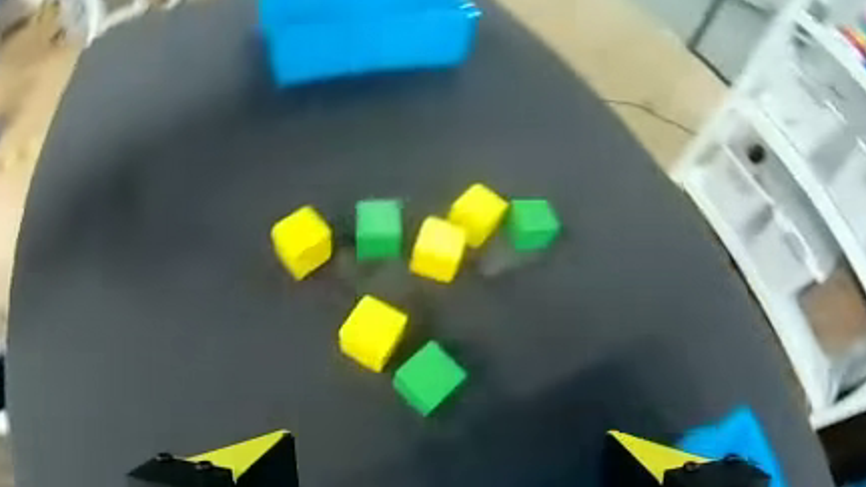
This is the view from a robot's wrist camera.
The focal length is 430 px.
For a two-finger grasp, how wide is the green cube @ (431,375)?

3.5 cm

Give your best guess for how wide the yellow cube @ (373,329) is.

3.5 cm

